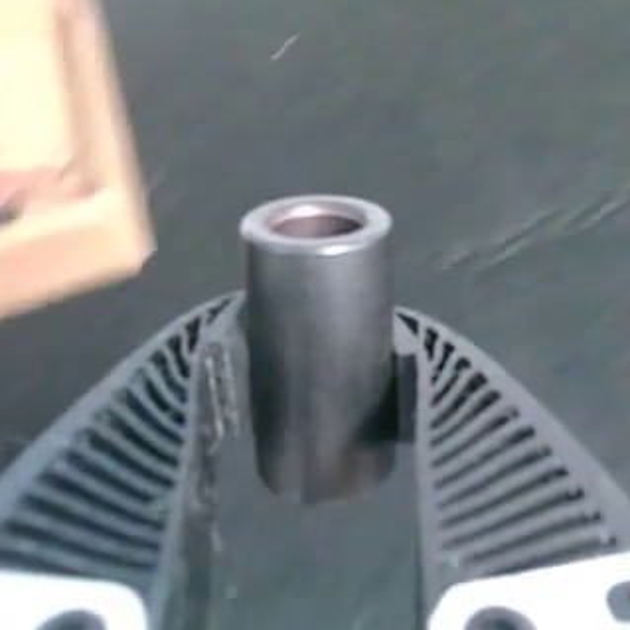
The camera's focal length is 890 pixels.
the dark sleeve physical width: 19mm
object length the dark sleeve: 41mm
